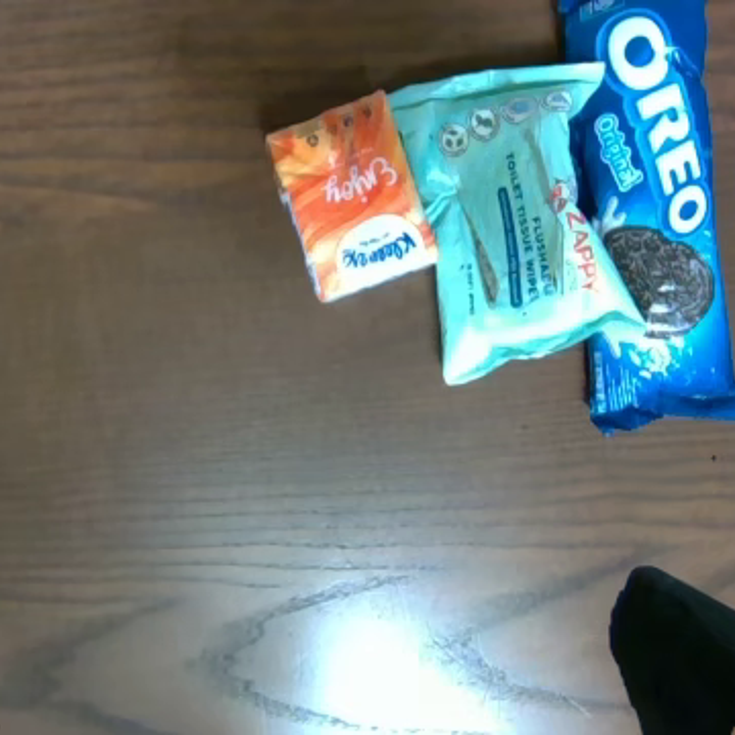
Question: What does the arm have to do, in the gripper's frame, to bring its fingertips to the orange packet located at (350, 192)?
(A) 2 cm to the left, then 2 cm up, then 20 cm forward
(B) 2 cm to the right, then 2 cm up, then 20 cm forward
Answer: (B) 2 cm to the right, then 2 cm up, then 20 cm forward

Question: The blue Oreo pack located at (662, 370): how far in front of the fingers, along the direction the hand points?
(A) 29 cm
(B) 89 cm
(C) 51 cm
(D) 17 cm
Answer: (D) 17 cm

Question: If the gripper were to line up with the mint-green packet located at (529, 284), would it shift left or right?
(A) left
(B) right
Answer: (B) right

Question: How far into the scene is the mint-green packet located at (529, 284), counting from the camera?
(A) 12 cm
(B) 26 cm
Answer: (B) 26 cm

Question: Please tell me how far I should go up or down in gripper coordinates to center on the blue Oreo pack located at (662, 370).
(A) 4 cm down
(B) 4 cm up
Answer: (A) 4 cm down

